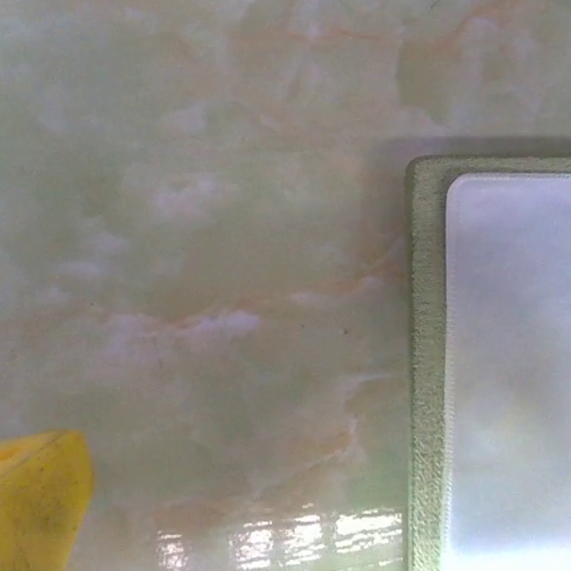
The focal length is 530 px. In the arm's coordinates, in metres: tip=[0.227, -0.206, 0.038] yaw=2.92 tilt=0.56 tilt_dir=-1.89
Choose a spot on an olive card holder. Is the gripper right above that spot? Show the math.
Olive card holder: pixel (570, 358)
Going straight down, the gripper lands at: (342, 395)
Gap right in the image ≈ 0.053 m
Gap up in the image ≈ 0.009 m
Image right, in the arm's axes = (cos(yaw), sin(yaw)) = (cos(2.92), sin(2.92)) = (-0.976, 0.220)
Image up, in the arm's axes = (-sin(yaw), cos(yaw)) = (-0.220, -0.976)
Move = gap right · image right + gap up · image up = 0.053 · (-0.976, 0.220) + 0.009 · (-0.220, -0.976) = (-0.054, 0.003) m
New position = tip + move = (0.227, -0.206) + (-0.054, 0.003) = (0.173, -0.203) m
Distance to move = √((-0.054)² + 0.003²) = 0.054 m
Lined up (within 0.02 m)? 0.054 ≥ 0.02, so no
